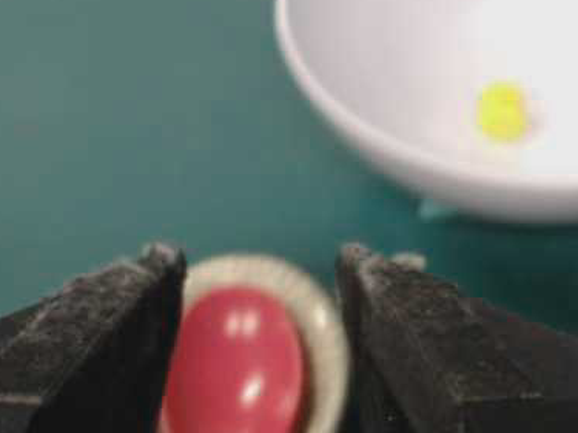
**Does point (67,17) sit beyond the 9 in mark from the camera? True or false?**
True

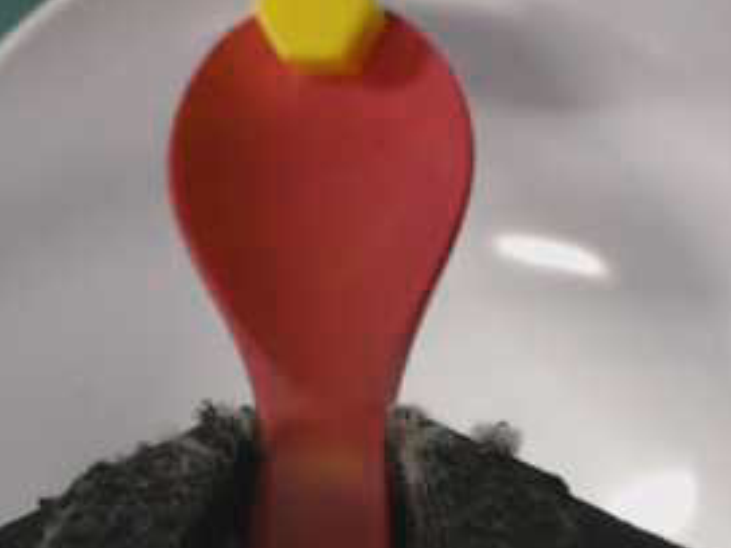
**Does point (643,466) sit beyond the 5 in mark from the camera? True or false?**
True

